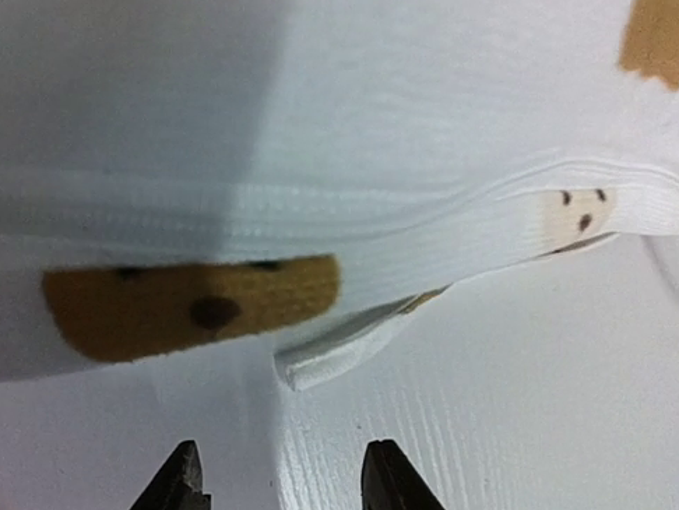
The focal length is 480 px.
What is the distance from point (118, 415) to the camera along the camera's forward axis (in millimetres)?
128

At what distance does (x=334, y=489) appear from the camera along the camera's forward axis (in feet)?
0.478

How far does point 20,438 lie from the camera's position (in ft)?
0.378

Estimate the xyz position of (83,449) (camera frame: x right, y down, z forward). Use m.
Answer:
(-0.076, 0.061, 0.122)

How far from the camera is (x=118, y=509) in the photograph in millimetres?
121

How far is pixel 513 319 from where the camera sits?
18.6 cm

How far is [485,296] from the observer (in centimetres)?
18.4

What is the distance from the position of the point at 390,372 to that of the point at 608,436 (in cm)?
12.3

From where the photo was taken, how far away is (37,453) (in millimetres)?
116

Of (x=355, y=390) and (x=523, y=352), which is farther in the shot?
(x=523, y=352)

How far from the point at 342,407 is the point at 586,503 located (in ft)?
0.433

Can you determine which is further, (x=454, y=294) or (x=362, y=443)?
(x=454, y=294)

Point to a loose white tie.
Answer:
(342,354)

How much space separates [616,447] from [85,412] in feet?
0.740

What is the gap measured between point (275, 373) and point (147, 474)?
5.2 centimetres

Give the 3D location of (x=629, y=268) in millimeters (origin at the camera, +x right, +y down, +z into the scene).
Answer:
(154, 10, 222)

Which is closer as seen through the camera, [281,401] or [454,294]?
[281,401]

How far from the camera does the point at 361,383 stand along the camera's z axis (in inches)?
6.22
